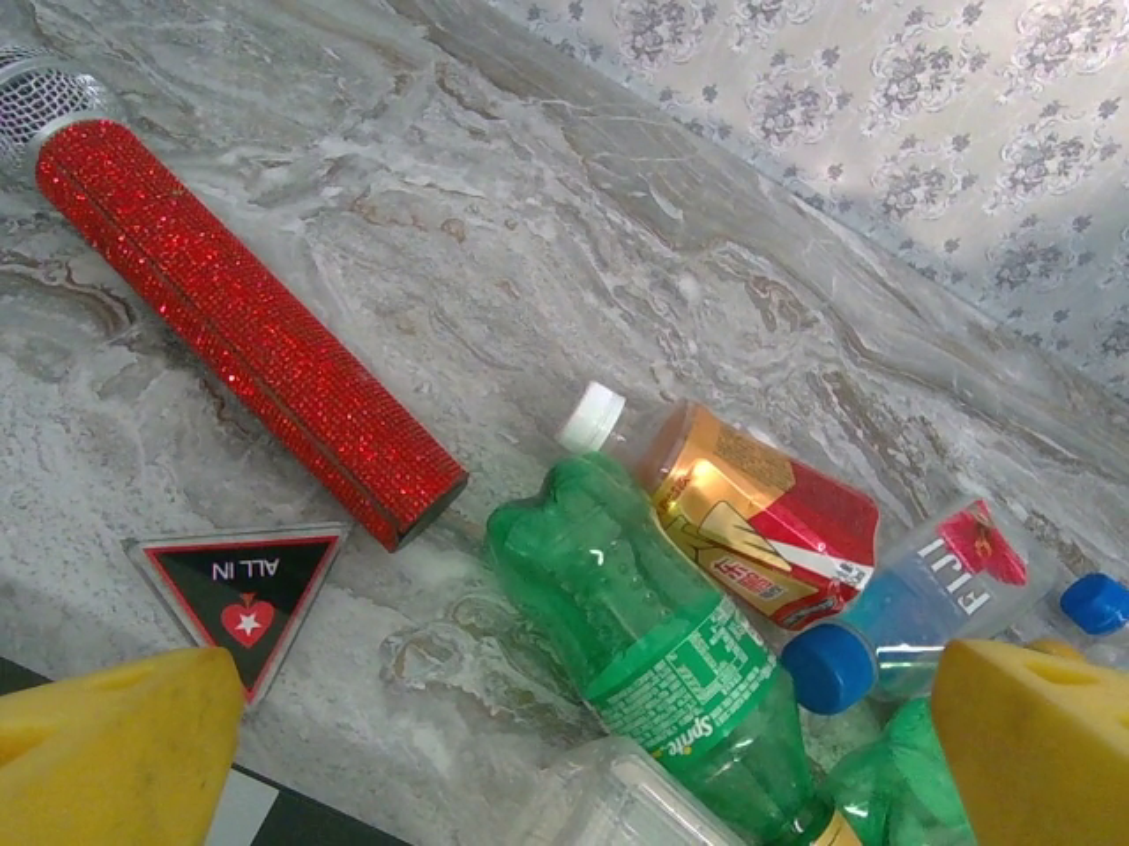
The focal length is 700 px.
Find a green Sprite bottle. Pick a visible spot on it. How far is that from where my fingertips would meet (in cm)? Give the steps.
Where the fingertips would meet: at (582, 684), depth: about 9.3 cm
Green Sprite bottle: at (620, 582), depth: about 22.3 cm
Forward = object depth - fingertip depth = 22.3 - 9.3 = 13.0 cm
Right of the fingertips: about 1.4 cm
Down from the fingertips: about 1.6 cm
Distance = sqrt(forward^2 + right^2 + down^2) = sqrt(13.0^2 + 1.4^2 + 1.6^2) = 13.2 cm
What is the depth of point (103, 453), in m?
0.229
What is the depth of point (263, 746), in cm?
20.4
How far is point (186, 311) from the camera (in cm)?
23.4
